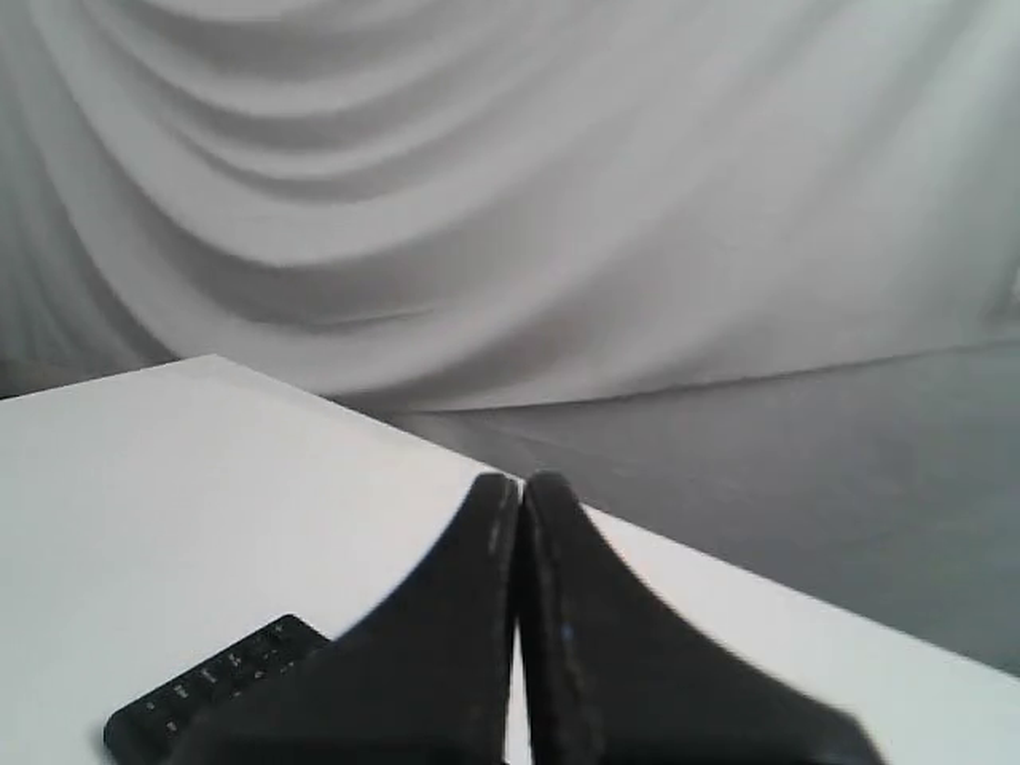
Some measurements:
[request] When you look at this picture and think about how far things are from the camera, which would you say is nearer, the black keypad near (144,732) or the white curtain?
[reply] the black keypad
